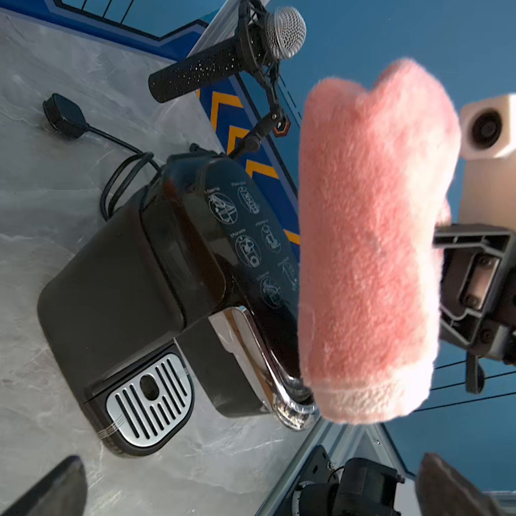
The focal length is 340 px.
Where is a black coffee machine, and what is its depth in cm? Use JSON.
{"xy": [179, 286], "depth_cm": 22.9}
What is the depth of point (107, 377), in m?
0.315
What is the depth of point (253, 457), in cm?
47.4
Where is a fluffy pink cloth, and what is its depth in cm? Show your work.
Pixel: (381, 139)
Edges: (301, 235), (432, 245)
Span in the image = √((432 - 301)² + (245 - 235)²) = 131 px
True span ≈ 5.3 cm
Depth = focal length · true span / span in the image = 340 · 5.3 / 131 = 13.8 cm
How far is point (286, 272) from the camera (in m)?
0.254
